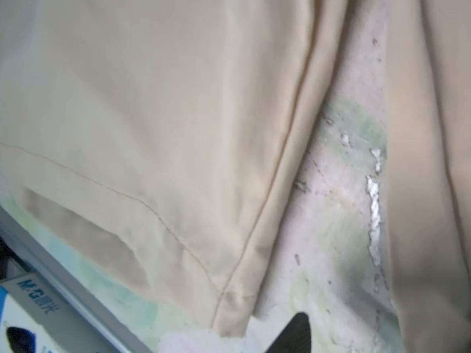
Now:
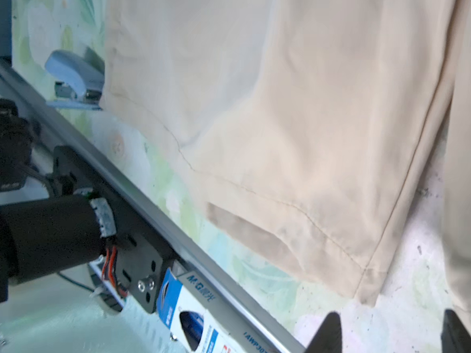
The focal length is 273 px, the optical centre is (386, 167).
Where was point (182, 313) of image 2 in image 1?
[12, 330]
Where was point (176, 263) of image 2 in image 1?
[12, 262]
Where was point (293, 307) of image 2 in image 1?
[154, 322]
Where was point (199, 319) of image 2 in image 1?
[32, 337]
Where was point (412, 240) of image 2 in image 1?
[282, 258]
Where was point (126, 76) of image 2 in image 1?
out of view
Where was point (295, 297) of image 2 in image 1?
[154, 313]
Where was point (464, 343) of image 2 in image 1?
on the gripper
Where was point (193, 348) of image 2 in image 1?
out of view
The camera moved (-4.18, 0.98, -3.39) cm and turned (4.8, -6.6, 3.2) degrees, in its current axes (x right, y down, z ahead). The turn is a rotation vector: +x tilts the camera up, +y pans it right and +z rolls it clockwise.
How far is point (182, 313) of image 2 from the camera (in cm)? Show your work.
Same point in image 1: (12, 330)
Lens distortion: small, but non-square pixels can throw off triangulation
Depth ≈ 21.8 cm
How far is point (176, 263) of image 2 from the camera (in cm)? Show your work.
Same point in image 1: (12, 262)
Lens distortion: small, but non-square pixels can throw off triangulation
Depth ≈ 23.6 cm
